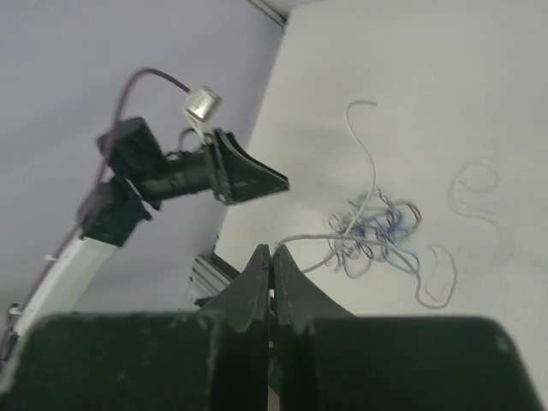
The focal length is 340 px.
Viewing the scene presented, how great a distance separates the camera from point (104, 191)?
43.8cm

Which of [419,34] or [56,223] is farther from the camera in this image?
[56,223]

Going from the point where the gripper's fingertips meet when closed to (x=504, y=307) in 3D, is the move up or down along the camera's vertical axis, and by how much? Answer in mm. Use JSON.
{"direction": "down", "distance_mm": 110}

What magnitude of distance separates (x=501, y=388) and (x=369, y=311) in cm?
57.8

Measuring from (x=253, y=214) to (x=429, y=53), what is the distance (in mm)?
506

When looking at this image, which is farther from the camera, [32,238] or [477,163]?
[32,238]

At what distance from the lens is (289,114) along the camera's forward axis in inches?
32.15

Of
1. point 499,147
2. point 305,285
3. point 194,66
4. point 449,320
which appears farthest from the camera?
point 194,66

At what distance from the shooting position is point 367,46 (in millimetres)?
677

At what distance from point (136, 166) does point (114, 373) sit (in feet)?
1.467

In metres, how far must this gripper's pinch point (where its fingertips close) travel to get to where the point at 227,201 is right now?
0.298

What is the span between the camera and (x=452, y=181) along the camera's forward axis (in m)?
0.508

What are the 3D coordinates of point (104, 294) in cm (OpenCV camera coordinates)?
(-44.2, 21.7, 85.6)

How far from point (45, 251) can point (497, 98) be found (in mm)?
919

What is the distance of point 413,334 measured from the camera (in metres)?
0.032

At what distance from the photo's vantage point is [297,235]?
2.364 ft

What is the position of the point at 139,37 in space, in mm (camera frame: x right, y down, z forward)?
(-304, -386, 739)

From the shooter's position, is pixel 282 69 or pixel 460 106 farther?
pixel 282 69

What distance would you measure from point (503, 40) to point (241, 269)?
26.71 inches

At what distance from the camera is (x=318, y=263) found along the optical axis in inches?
26.20

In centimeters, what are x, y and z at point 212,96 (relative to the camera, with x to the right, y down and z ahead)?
(-8.3, -15.2, 44.4)

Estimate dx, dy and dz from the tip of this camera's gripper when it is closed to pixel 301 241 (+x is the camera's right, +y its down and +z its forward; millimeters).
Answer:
(58, 48, 561)

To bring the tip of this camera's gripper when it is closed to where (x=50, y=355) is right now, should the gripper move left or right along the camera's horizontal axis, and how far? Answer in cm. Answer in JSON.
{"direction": "left", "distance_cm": 2.0}

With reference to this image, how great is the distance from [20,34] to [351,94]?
64.0cm

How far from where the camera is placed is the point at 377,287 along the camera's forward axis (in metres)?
0.565

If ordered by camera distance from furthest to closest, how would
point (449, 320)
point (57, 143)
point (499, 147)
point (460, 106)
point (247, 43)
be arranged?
point (247, 43), point (57, 143), point (460, 106), point (499, 147), point (449, 320)

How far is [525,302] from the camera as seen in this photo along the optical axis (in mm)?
416
